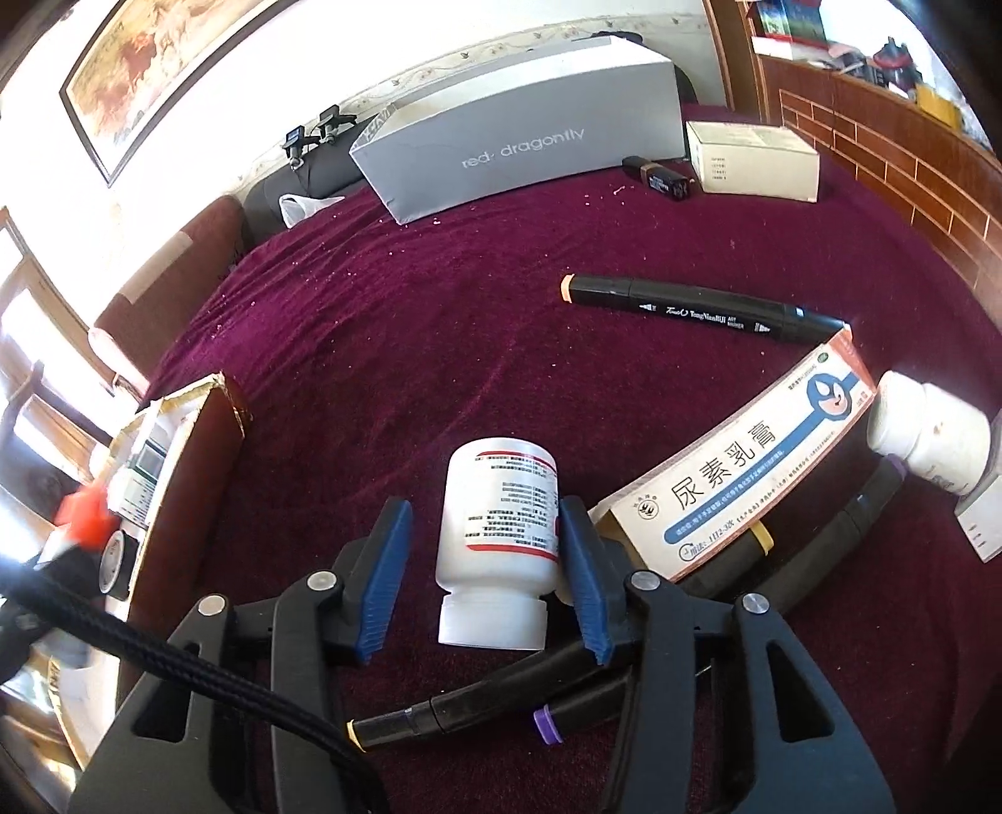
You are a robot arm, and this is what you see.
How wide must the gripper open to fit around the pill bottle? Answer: ~1.3 inches
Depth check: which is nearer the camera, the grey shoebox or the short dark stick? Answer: The short dark stick
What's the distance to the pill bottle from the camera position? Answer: ~3.7 inches
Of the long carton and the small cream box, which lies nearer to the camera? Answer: The long carton
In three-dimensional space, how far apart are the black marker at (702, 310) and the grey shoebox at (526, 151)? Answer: ~8.7 inches
